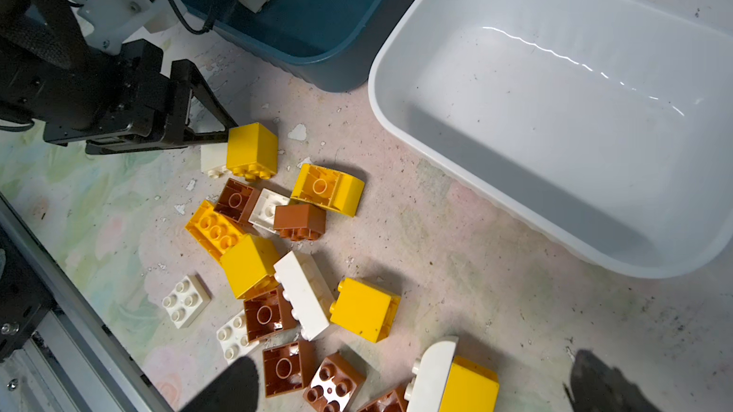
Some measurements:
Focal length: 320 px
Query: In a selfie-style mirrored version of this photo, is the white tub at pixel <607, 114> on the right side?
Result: no
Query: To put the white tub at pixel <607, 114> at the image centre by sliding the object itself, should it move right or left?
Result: left
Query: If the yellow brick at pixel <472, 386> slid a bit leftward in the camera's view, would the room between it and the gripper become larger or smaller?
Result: smaller
